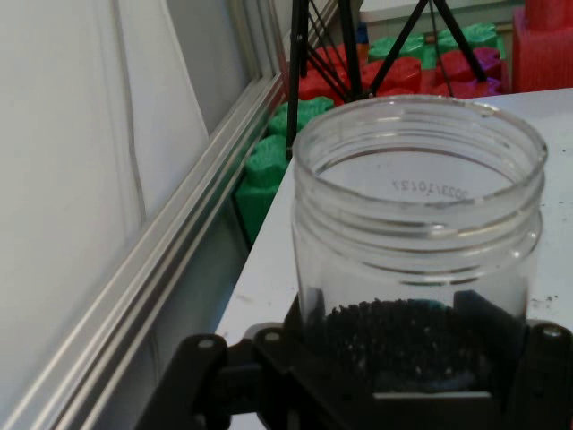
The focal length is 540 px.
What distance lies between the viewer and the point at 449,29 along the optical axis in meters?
0.91

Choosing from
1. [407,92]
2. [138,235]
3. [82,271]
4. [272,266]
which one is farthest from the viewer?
[407,92]

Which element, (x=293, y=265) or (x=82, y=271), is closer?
(x=293, y=265)

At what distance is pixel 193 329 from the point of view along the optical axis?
0.90m

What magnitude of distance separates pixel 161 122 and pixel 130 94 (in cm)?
8.2

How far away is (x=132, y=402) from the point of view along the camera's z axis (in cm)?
72.9

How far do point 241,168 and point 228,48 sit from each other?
0.984ft

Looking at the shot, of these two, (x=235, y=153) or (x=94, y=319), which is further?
(x=235, y=153)

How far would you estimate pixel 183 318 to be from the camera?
2.845 feet

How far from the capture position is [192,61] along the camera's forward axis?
0.93 meters

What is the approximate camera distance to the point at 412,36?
1240mm

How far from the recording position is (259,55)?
113.9 centimetres

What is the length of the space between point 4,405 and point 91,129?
0.33m

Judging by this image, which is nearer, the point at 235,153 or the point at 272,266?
the point at 272,266

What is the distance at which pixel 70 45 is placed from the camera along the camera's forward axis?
65.3 centimetres

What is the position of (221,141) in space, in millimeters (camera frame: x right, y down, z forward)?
(-110, -124, 910)

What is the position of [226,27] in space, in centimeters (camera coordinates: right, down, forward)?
(-11.8, -36.8, 106.6)

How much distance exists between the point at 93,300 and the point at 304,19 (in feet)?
1.69

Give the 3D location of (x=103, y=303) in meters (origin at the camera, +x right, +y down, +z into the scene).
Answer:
(-0.208, 0.100, 0.616)

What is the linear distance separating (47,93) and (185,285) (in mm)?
378

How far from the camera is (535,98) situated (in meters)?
0.76

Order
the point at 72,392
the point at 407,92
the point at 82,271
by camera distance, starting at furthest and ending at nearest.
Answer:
the point at 407,92, the point at 82,271, the point at 72,392

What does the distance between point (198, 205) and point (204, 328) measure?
26.8cm
